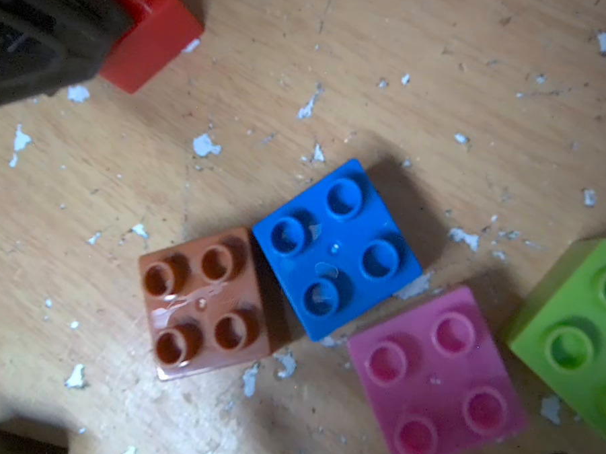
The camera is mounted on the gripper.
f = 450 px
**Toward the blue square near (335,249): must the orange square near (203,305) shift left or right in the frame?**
right

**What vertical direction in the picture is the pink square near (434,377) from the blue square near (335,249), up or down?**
down

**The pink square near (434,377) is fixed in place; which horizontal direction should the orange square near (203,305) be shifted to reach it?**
right

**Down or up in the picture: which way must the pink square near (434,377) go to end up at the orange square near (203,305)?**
up

